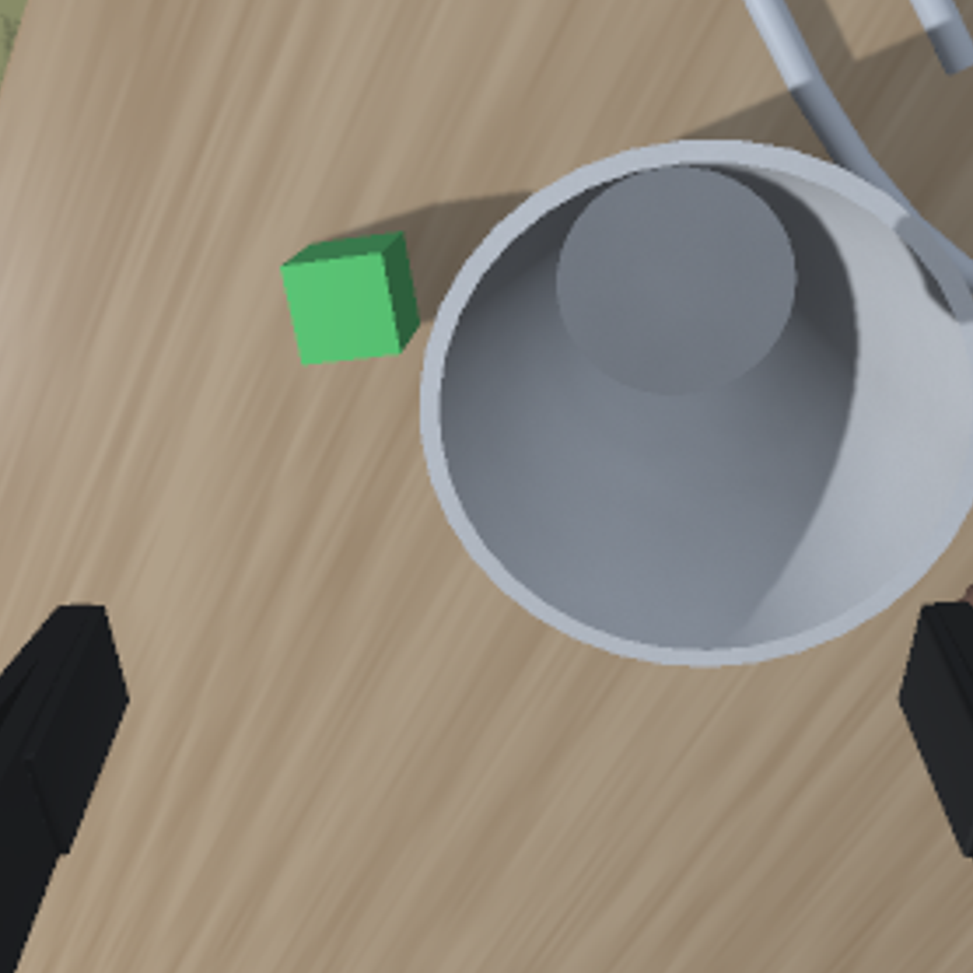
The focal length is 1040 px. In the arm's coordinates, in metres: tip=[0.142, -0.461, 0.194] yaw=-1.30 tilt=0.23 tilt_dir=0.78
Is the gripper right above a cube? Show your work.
Cube: at (351, 299)
Where the gripper would land: (574, 304)
Gap right in the picture ≈ -0.046 m
Gap up in the picture ≈ 0.004 m
Picture right, in the arm's axes = (cos(yaw), sin(yaw)) = (cos(-1.30), sin(-1.30)) = (0.267, -0.964)
Picture up, in the arm's axes = (-sin(yaw), cos(yaw)) = (0.964, 0.267)
Move = gap right × picture right + gap up × picture up = -0.046 × (0.267, -0.964) + 0.004 × (0.964, 0.267) = (-0.008, 0.045) m
New position = tip + move = (0.142, -0.461) + (-0.008, 0.045) = (0.134, -0.416) m
Length of the move = √((-0.008)² + 0.045²) = 0.046 m
Lined up (within 0.02 m)? 0.046 ≥ 0.02, so no
